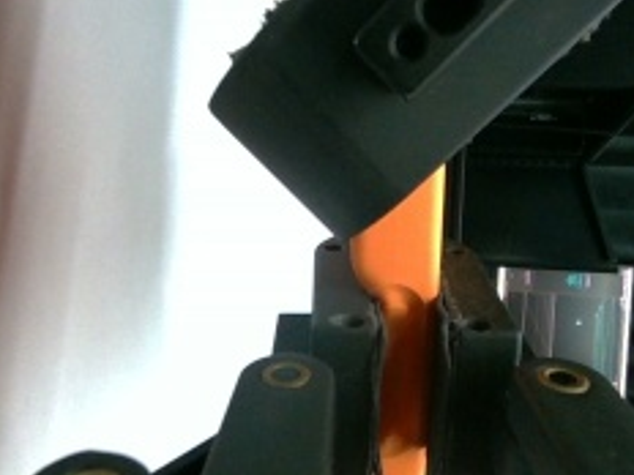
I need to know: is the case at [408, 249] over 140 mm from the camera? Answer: No.
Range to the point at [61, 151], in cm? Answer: 15.0 cm.
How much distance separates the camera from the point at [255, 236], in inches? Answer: 11.3 in.
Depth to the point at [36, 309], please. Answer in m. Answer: 0.145 m.
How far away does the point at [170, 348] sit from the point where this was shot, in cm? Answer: 21.2 cm.
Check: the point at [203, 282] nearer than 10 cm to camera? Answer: No.
